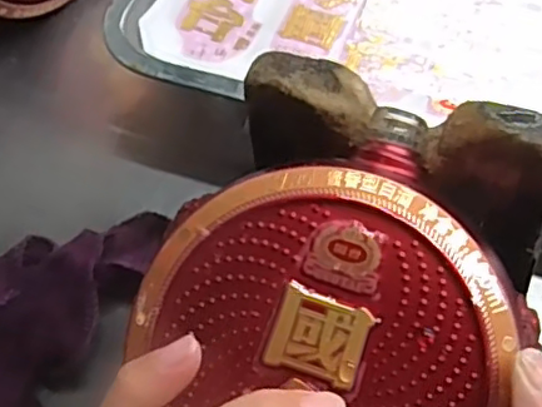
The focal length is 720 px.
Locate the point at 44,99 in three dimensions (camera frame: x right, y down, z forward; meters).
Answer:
(-0.141, -0.066, 0.465)

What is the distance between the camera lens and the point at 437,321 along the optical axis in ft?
0.754

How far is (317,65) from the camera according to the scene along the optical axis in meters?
0.272

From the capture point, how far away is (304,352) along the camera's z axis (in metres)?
0.236

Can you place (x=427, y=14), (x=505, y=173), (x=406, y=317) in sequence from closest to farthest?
1. (x=406, y=317)
2. (x=505, y=173)
3. (x=427, y=14)

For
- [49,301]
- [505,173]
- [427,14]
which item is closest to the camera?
[505,173]

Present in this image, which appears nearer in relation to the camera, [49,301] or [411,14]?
[49,301]

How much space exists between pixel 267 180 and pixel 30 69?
0.938 ft

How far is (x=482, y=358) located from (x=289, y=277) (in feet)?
0.222

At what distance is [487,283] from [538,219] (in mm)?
51

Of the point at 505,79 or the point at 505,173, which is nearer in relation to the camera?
the point at 505,173

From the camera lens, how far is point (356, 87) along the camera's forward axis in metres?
0.269

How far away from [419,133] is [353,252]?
0.060m

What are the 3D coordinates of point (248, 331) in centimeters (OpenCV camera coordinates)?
(-0.7, 4.2, 24.1)

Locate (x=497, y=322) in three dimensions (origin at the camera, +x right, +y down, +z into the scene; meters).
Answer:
(0.074, 0.039, 0.228)

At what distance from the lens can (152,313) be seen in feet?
0.817

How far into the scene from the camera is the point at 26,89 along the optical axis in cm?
47.0

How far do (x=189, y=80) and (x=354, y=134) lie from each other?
0.121 meters

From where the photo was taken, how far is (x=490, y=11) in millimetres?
384

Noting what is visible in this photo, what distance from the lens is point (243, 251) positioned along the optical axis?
9.63 inches

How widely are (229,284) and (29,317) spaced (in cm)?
14.4

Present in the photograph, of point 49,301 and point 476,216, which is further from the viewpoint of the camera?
point 49,301

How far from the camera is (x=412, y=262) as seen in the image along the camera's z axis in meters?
0.233
